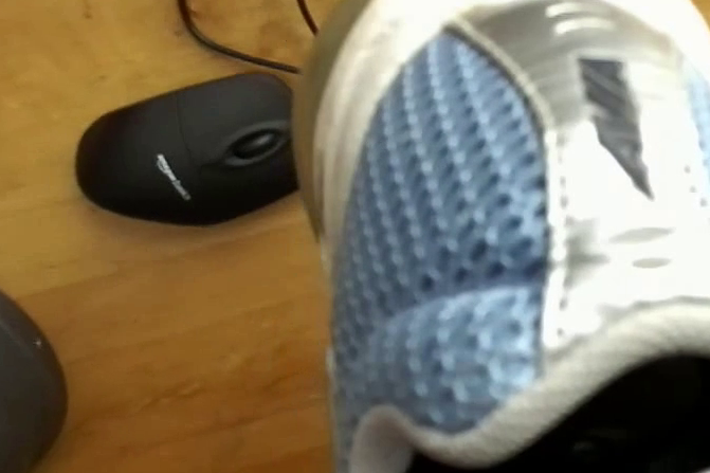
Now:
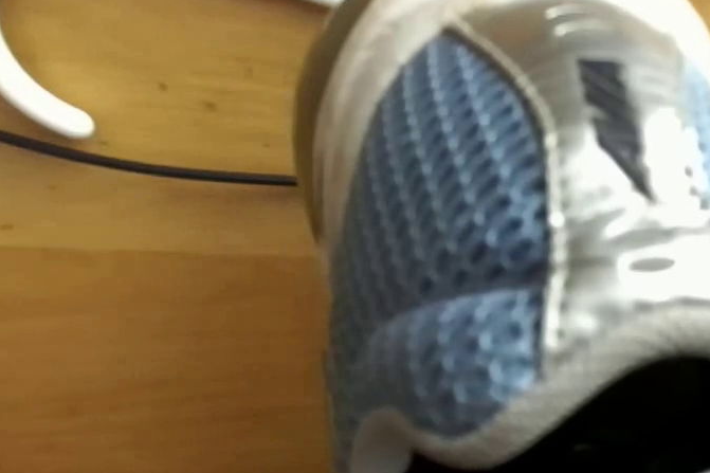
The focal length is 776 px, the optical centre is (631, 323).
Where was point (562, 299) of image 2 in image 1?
moved
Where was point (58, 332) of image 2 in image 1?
hidden
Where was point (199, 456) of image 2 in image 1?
hidden
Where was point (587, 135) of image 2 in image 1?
moved
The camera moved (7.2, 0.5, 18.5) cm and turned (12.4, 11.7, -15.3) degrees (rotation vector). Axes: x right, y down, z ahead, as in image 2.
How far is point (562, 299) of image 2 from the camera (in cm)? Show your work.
In image 1: it moved, so can't triangulate
Estimated depth ≈ 9.2 cm
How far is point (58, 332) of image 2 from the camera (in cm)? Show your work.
In image 1: hidden, so can't triangulate
Estimated depth ≈ 22.6 cm
